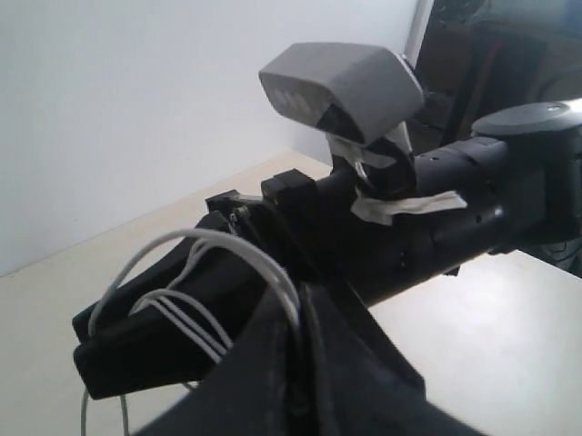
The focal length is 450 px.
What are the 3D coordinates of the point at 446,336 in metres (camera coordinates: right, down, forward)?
(0.218, 0.194, 0.629)

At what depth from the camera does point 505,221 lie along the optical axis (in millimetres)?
213

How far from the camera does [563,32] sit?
281.7cm

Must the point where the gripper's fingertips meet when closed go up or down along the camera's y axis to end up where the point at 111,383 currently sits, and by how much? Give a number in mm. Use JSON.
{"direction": "down", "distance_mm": 39}

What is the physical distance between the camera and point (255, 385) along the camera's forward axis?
0.071 m

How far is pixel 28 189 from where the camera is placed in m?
0.596

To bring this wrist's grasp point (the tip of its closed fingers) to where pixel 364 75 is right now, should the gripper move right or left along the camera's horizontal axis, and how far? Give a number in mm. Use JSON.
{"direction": "right", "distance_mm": 24}

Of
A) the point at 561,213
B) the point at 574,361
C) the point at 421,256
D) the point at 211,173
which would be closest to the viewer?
the point at 421,256

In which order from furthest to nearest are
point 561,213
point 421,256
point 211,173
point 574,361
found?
1. point 211,173
2. point 574,361
3. point 561,213
4. point 421,256

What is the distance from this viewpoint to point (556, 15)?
2.760 m

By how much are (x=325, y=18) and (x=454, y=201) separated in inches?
35.16

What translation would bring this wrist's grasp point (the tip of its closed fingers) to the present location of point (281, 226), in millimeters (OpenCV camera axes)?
(-5, -20, 66)

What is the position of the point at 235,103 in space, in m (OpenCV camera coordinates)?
(-0.104, -0.183, 0.866)

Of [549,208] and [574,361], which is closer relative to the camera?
[549,208]

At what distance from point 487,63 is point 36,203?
248.9 centimetres

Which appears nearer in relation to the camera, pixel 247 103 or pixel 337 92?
pixel 337 92

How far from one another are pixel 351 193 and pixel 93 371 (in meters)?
0.124

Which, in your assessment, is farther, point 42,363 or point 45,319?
point 45,319

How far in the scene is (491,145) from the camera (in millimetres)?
226

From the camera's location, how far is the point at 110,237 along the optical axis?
2.367 ft

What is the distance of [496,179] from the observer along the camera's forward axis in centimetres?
21.3

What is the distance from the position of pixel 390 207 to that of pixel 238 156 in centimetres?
77.6

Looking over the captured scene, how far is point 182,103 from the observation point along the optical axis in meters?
0.754

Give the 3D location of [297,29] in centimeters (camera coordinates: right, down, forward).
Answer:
(1.7, -34.8, 92.8)

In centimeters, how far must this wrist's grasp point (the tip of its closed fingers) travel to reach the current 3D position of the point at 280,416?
5.7

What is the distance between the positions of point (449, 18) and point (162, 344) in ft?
10.738

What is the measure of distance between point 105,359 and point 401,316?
1.791 feet
